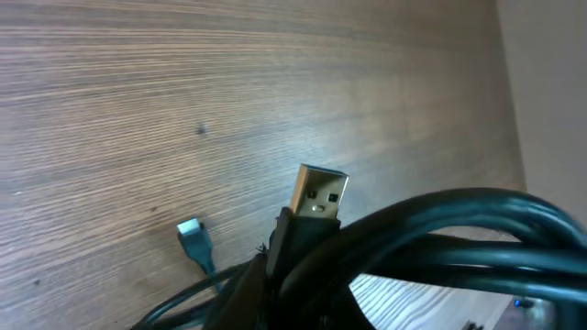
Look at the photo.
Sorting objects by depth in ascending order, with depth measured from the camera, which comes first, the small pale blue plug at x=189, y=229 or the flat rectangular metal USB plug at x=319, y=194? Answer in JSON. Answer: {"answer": "the flat rectangular metal USB plug"}
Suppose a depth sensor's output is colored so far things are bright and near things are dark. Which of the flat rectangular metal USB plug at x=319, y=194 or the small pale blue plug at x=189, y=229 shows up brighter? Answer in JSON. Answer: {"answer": "the small pale blue plug"}
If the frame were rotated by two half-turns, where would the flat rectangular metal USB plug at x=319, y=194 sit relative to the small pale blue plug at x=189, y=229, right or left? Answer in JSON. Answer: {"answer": "right"}
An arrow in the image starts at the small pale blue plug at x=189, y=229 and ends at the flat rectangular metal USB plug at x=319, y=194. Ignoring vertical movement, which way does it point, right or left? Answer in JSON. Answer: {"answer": "right"}
